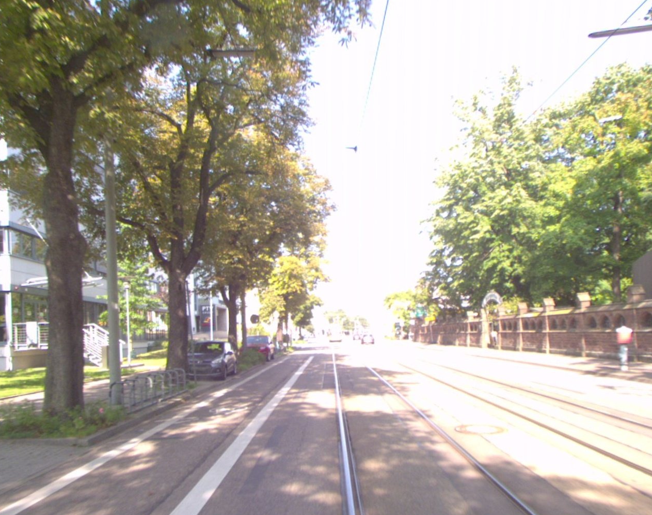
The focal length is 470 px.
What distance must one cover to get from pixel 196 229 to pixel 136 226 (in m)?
1.80

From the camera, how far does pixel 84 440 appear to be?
714cm

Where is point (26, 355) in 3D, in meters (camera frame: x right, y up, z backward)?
(-14.81, -4.84, -22.56)

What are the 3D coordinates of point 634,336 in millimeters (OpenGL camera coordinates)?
(11284, -2937, -17091)

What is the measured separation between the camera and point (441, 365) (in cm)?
2067

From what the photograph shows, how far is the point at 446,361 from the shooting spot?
22652mm

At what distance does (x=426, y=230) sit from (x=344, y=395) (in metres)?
45.7

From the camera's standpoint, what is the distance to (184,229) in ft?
50.5

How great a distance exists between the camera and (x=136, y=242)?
14.3m

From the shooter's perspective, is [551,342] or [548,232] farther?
[548,232]

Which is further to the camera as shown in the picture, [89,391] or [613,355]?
[613,355]

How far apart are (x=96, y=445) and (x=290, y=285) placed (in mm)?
34954

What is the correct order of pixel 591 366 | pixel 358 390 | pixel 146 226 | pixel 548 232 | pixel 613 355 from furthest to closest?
pixel 548 232
pixel 613 355
pixel 591 366
pixel 146 226
pixel 358 390

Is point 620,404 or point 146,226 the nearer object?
point 620,404

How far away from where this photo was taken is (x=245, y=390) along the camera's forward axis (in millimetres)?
13941

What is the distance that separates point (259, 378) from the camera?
17.7 metres

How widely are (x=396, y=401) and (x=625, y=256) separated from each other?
23429 millimetres

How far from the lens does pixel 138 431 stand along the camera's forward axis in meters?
8.49

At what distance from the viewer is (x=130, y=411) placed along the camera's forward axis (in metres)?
10.2

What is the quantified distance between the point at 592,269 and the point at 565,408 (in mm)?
22065

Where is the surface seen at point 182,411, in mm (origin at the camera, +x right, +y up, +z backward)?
(-3391, -3632, -10619)

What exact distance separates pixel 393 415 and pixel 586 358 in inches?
588

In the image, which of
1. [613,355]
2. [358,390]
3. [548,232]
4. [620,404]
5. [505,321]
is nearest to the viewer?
[620,404]
